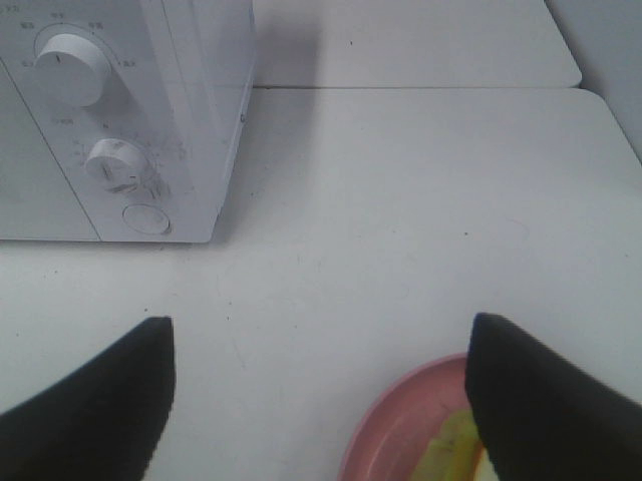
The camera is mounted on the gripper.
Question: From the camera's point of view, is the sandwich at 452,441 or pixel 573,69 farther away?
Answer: pixel 573,69

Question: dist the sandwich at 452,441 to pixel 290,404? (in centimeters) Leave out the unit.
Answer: 10.8

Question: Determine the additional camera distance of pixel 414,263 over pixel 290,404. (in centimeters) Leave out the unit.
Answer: 7.6

